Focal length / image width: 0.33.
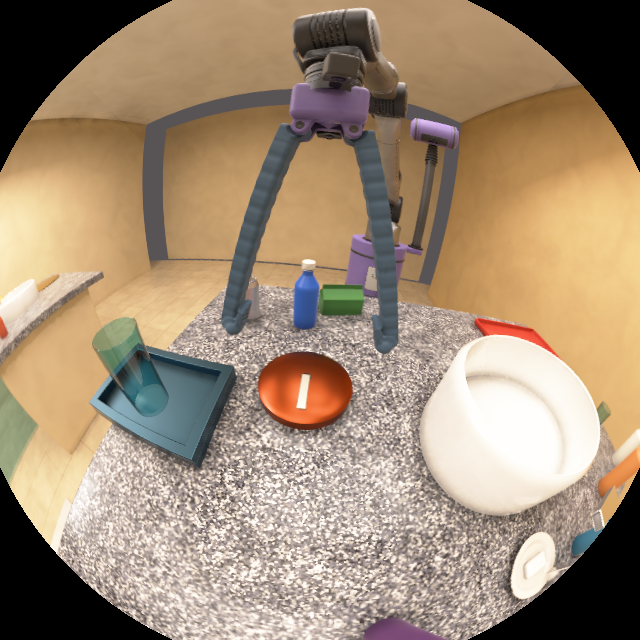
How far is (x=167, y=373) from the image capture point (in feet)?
1.16

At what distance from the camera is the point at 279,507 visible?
0.677 ft

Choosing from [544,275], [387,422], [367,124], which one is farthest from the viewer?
[367,124]

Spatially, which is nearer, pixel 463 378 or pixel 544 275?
pixel 463 378

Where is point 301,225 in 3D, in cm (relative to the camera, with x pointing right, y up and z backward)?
(-32.1, 163.8, -342.6)

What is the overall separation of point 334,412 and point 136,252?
14.343 ft

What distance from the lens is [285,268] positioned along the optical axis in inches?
139.91

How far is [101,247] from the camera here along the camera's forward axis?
1.88m

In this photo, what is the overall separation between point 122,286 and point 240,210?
255.9 centimetres

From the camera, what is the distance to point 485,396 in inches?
15.18

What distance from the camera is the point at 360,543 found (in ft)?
0.54

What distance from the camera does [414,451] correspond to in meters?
0.29

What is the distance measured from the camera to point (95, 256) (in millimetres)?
1803

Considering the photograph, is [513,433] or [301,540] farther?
[513,433]

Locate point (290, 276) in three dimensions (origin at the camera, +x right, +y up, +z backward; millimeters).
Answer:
(-461, 680, -3252)

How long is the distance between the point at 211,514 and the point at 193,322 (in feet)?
1.64

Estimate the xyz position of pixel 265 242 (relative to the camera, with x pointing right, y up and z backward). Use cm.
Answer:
(-99.6, 141.6, -361.9)

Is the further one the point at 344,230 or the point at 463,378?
the point at 344,230

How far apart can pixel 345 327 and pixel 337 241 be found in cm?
326.7

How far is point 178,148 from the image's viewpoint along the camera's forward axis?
2.53 metres

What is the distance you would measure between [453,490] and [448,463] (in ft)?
0.19

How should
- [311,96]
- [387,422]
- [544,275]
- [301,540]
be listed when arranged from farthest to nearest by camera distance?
[544,275] > [387,422] > [301,540] > [311,96]

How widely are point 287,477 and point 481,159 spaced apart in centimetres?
320.4
